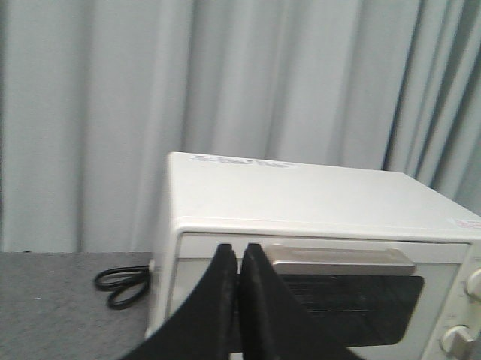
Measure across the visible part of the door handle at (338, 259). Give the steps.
Actual span: about 2.4 cm
Endpoints: (338, 275), (339, 249)
Apparent span = sqrt((339 - 338)^2 + (275 - 249)^2) = 26 px
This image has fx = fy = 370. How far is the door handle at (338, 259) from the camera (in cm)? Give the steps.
Depth = focal length * actual span / apparent span = 370 * 2.4 / 26 = 34.2 cm
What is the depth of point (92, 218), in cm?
58.6
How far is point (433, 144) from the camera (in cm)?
70.2
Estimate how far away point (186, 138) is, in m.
0.599
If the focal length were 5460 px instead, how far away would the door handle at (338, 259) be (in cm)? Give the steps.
Depth = focal length * actual span / apparent span = 5460 * 2.4 / 26 = 504.0 cm
